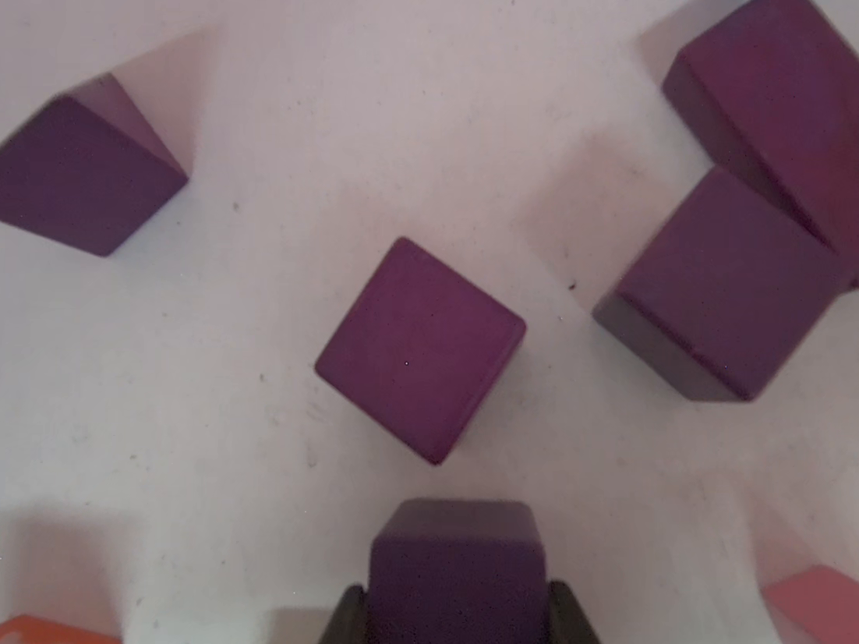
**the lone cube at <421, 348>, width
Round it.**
3 cm

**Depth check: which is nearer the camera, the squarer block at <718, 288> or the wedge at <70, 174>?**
the squarer block

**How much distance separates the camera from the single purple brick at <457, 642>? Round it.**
9 cm

